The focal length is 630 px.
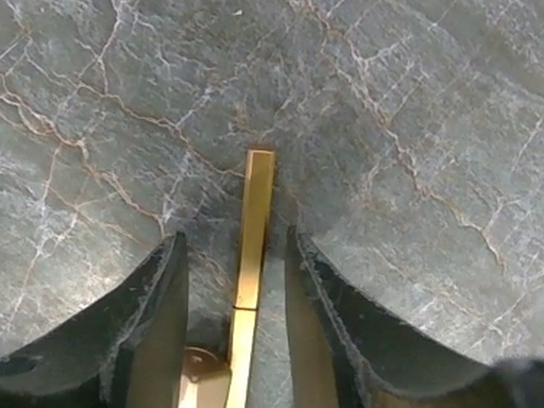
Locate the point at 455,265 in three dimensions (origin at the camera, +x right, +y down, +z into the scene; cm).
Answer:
(4.6, 1.5, 16.0)

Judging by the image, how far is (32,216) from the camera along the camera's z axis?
0.148 meters

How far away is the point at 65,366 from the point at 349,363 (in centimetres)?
3.3

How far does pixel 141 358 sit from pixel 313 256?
0.175 ft

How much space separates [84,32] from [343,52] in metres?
0.057

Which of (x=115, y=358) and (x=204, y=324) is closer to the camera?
(x=115, y=358)

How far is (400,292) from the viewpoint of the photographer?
0.162m

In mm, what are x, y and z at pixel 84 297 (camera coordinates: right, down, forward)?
(-47, 23, 156)

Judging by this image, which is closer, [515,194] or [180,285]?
[180,285]

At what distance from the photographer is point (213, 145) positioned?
0.144 m

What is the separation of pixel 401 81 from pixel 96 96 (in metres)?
0.069

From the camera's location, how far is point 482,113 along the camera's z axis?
5.77 inches

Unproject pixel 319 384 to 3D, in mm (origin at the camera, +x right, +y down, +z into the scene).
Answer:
(6, 23, 82)

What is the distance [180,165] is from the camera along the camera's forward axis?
146 mm

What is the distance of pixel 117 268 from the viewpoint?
0.505 ft

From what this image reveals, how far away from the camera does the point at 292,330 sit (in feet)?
0.421

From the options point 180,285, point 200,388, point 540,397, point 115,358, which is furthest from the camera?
point 200,388

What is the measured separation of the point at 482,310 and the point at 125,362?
0.382 ft

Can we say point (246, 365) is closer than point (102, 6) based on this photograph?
No

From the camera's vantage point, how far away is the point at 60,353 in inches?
3.04

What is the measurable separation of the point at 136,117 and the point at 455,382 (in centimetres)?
9.7

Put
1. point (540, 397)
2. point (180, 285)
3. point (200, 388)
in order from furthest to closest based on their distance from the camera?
point (200, 388)
point (180, 285)
point (540, 397)

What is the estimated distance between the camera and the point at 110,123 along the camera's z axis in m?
0.141
